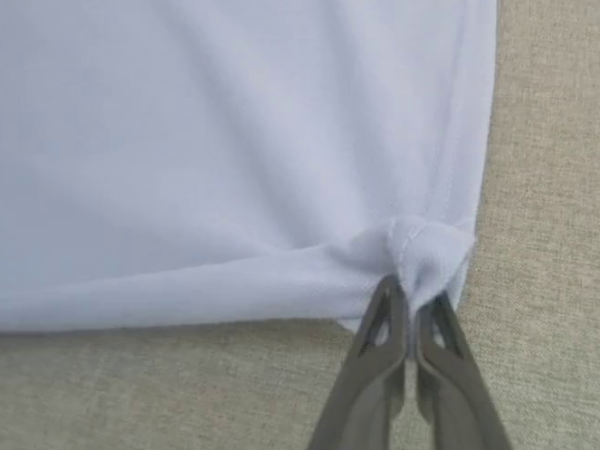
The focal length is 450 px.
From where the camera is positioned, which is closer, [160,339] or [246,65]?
[160,339]

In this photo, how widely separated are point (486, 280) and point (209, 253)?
99 millimetres

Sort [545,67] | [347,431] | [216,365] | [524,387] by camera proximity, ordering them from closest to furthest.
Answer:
[347,431] < [524,387] < [216,365] < [545,67]

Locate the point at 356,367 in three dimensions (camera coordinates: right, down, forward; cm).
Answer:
(1.0, 2.5, 7.6)

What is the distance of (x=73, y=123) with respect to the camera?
230 millimetres

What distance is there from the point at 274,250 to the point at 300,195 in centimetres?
2.4

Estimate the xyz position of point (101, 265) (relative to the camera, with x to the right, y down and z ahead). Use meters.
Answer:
(-0.072, 0.016, 0.183)

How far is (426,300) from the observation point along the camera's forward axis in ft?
0.295

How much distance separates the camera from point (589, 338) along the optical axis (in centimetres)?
12.1

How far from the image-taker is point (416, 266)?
0.311 ft

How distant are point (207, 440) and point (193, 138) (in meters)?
0.124

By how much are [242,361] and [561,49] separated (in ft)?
0.618

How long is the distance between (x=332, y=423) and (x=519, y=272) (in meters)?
0.100

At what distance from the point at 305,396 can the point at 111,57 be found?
20.0 centimetres

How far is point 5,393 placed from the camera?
0.169 metres

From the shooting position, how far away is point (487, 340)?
0.130m

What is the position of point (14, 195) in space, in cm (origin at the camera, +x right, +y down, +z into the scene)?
(-11.8, -1.2, 21.4)

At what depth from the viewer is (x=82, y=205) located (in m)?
0.201

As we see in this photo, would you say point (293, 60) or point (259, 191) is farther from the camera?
point (293, 60)

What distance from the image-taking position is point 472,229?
0.149m

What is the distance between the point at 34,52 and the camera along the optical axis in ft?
0.870

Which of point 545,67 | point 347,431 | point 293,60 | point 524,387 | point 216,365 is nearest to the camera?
point 347,431

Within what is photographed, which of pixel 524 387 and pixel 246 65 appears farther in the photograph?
pixel 246 65
